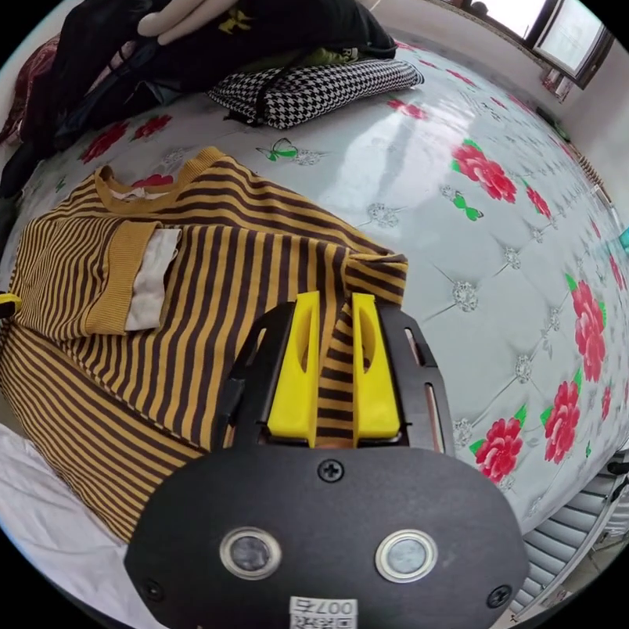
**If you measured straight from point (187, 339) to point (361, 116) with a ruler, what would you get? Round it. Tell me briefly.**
32cm or so.

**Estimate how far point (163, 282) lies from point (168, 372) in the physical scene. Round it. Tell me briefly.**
Close to 6cm.

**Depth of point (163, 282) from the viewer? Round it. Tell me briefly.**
12cm from the camera.

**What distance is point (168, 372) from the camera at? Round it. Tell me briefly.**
Somewhere near 12cm.

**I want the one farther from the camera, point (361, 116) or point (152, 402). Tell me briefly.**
point (361, 116)

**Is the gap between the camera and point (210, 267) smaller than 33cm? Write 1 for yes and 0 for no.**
1

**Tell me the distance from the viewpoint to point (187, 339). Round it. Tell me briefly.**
Roughly 12cm.

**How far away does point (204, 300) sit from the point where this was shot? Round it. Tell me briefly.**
Somewhere near 13cm.

